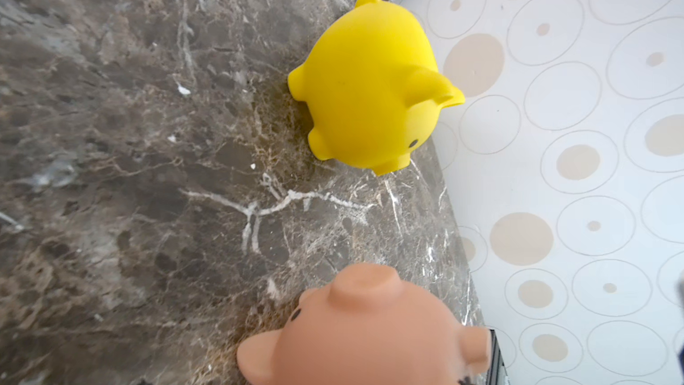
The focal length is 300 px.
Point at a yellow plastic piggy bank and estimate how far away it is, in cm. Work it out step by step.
Pixel: (373, 89)
Opposite edges: (316, 43), (425, 140)
Size in pixels = √((425 − 316)² + (140 − 43)²) = 146 px
Actual size ≈ 10.8 cm
Distance from the camera = focal length × actual size / size in pixels = 300 × 10.8 / 146 = 22.2 cm
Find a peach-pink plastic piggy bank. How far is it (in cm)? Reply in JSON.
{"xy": [364, 365], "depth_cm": 11.9}
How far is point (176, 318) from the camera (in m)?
0.14
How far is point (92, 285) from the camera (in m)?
0.12
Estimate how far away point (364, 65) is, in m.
0.21
